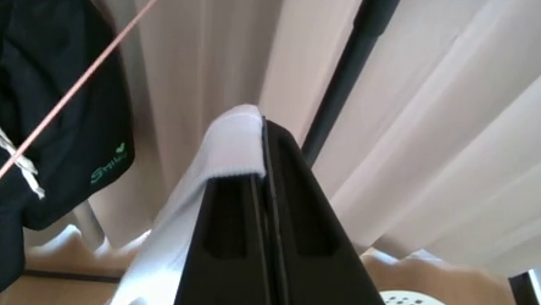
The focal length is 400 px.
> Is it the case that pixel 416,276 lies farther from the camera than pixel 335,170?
yes
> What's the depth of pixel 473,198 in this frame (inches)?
39.8
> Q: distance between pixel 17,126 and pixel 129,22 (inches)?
7.8
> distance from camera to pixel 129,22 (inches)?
20.3
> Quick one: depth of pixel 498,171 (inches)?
35.2
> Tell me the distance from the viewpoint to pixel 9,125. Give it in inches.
17.2
